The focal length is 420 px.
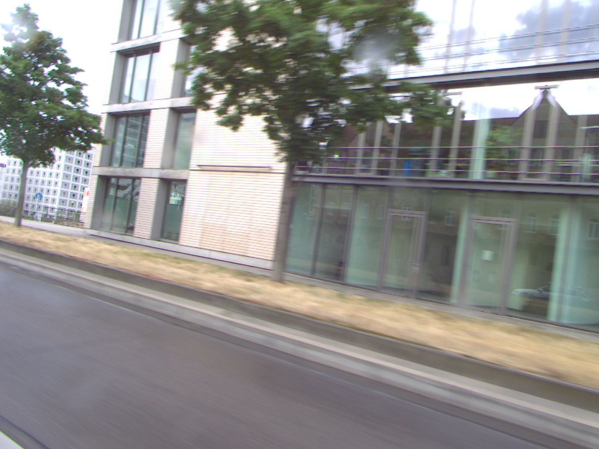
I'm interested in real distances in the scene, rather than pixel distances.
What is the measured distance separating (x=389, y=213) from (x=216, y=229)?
853 centimetres

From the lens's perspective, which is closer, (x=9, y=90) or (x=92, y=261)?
(x=92, y=261)

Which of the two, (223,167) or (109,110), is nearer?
(223,167)

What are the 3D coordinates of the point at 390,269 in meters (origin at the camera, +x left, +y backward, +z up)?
(-3.98, -17.92, -1.91)

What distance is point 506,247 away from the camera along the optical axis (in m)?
13.2

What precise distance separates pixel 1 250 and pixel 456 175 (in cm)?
1584

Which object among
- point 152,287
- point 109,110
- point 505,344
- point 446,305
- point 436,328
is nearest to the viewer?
point 505,344

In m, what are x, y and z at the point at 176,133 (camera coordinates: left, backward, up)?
(6.55, -23.14, 4.66)

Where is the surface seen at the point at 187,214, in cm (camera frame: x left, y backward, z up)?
(555, -2127, 47)

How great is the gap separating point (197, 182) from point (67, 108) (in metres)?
6.12

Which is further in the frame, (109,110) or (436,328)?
(109,110)

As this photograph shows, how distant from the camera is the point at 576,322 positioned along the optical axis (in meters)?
12.0

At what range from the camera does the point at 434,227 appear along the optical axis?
19018mm

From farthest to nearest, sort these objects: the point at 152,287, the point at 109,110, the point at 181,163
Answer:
the point at 109,110
the point at 181,163
the point at 152,287

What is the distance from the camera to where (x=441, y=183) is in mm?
14392

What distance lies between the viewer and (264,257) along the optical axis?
59.7ft

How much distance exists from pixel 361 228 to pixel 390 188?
2.05 metres

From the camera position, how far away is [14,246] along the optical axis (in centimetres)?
1113

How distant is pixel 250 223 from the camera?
61.9ft

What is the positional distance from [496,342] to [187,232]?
17266 mm

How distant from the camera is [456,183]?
46.2 feet

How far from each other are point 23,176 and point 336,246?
14.6m

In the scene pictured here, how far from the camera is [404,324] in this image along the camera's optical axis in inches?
257
